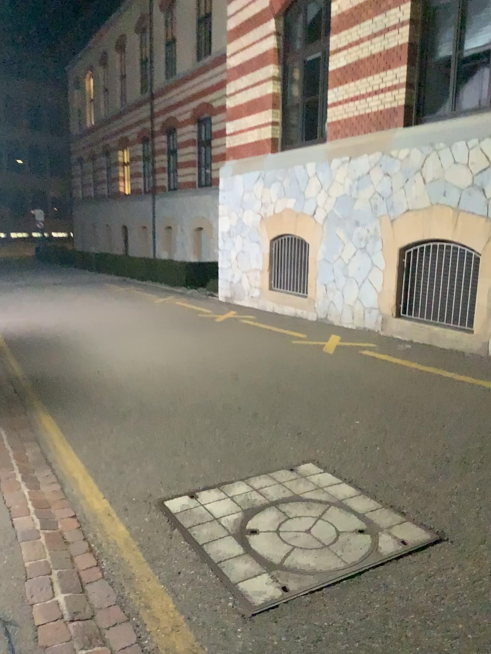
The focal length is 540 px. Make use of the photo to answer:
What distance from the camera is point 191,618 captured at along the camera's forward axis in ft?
7.04

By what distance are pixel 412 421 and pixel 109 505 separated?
243 centimetres

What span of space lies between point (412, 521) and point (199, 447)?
160 centimetres

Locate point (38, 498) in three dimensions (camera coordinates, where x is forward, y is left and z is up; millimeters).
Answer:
(3090, 1174, -1017)

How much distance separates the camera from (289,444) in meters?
3.89

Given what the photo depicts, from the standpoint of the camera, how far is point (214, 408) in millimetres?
4676

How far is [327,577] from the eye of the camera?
7.77 ft

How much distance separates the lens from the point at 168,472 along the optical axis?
346 centimetres

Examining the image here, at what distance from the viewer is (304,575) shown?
2385 millimetres

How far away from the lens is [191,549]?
2.59m

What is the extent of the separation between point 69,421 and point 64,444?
1.57 ft

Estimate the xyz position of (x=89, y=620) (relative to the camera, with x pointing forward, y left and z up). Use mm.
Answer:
(2109, 602, -1171)

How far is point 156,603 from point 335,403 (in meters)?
2.81

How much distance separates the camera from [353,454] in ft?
12.1

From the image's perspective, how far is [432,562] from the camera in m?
2.49

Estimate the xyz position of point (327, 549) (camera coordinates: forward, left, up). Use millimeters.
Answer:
(2564, -391, -1085)

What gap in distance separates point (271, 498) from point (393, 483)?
0.77 m
